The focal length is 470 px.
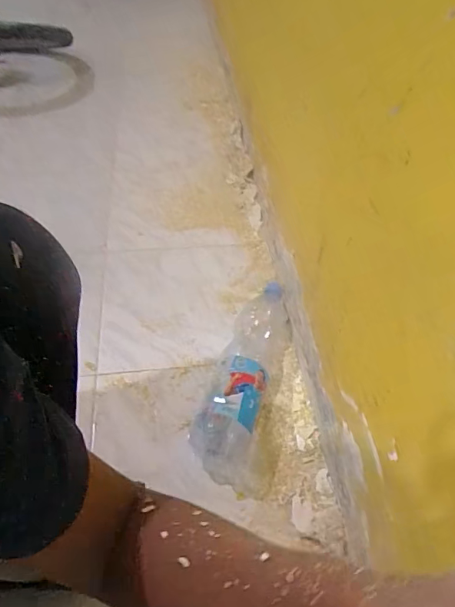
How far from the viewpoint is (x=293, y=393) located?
770 millimetres

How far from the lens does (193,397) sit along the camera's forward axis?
2.486ft

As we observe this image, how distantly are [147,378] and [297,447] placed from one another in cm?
26.3

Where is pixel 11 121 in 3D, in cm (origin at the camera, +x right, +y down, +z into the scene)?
(-61.3, -51.9, 133.0)

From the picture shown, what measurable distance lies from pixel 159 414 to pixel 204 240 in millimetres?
425

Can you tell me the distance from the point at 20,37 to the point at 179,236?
0.91 meters

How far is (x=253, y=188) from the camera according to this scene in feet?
3.60

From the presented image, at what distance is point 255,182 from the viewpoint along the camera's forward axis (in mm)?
1124

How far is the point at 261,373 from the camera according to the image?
0.71m

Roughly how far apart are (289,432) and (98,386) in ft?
1.03

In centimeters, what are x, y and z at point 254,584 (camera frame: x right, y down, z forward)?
(1.2, 12.9, 21.4)

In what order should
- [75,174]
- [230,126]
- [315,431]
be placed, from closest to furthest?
[315,431] → [75,174] → [230,126]

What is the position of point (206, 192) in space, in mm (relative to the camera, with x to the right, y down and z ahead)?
(-50, -264, 1112)

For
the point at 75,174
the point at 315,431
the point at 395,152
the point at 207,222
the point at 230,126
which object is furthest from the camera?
the point at 230,126

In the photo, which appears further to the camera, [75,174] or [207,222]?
[75,174]

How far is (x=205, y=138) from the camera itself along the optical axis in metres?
1.42

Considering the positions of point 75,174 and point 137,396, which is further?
point 75,174

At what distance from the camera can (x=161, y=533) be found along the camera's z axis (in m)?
0.29

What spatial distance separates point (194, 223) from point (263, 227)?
0.17 metres

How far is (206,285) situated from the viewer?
91.9cm

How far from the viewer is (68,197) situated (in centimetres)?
112.3

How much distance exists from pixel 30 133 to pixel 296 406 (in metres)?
1.08
